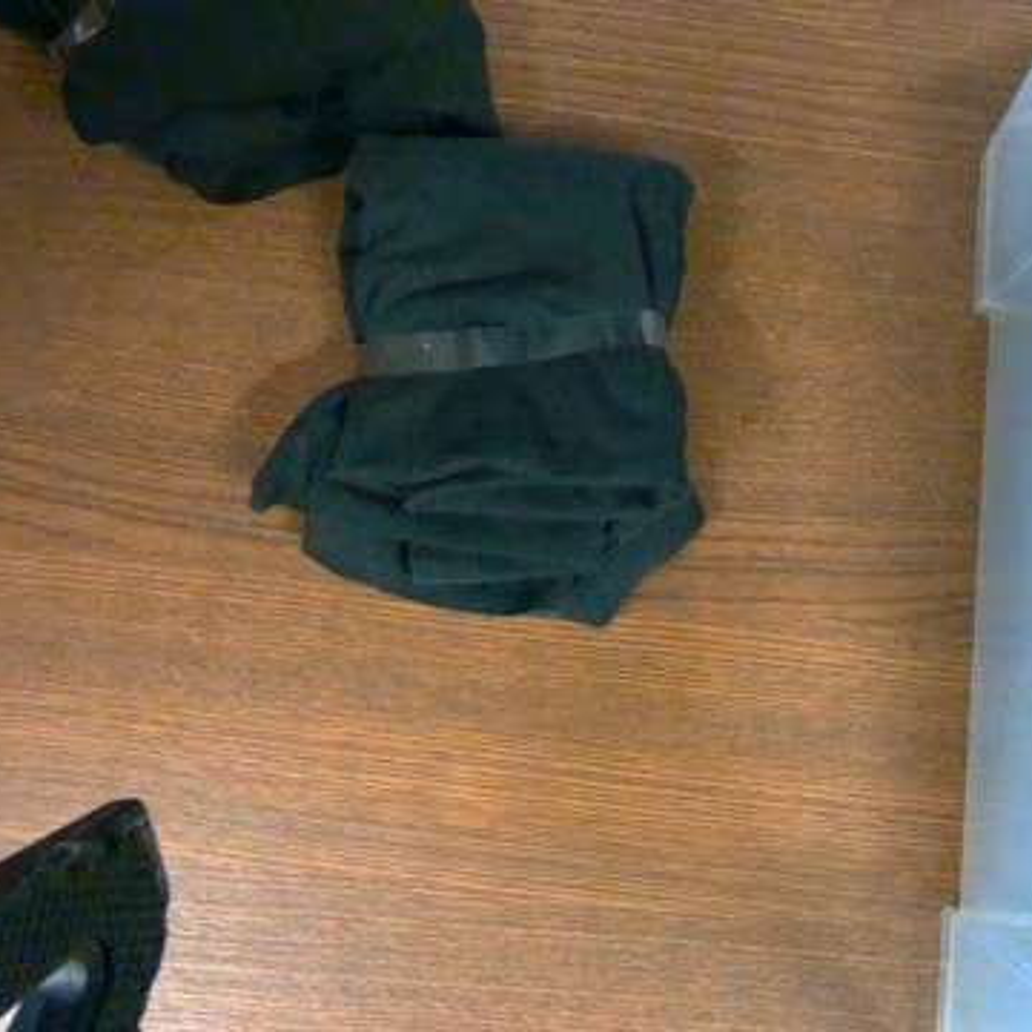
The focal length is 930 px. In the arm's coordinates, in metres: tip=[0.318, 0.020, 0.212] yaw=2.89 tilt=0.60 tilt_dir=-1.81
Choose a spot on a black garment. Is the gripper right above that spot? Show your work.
Black garment: pixel (483, 477)
Spot straight below the gripper: (623, 713)
Gap right in the image ≈ -0.044 m
Gap up in the image ≈ 0.073 m
Image right, in the arm's axes = (cos(yaw), sin(yaw)) = (cos(2.89), sin(2.89)) = (-0.969, 0.249)
Image up, in the arm's axes = (-sin(yaw), cos(yaw)) = (-0.249, -0.969)
Move = gap right × image right + gap up × image up = -0.044 × (-0.969, 0.249) + 0.073 × (-0.249, -0.969) = (0.024, -0.082) m
Target = tip + move = (0.318, 0.020) + (0.024, -0.082) = (0.342, -0.062) m
Length of the move = √(0.024² + (-0.082)²) = 0.085 m
Lined up (within 0.02 m)? 0.085 ≥ 0.02, so no
